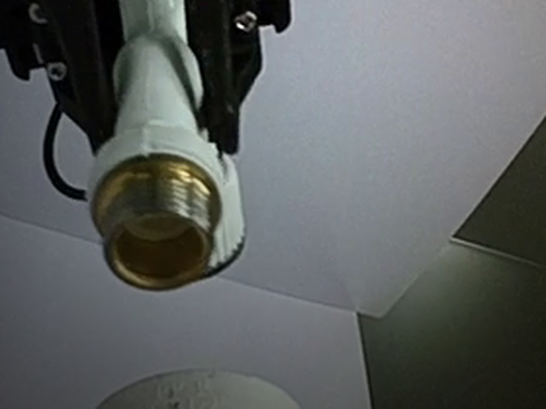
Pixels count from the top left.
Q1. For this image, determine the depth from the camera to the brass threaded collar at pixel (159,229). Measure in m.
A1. 0.114

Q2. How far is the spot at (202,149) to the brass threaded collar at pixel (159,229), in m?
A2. 0.019

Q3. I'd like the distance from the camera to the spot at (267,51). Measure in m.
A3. 0.769

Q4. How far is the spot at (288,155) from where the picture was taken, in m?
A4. 0.879

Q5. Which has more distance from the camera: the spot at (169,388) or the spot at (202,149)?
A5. spot at (202,149)

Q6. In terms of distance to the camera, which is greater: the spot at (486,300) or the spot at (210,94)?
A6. spot at (486,300)

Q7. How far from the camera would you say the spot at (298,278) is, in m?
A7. 1.054

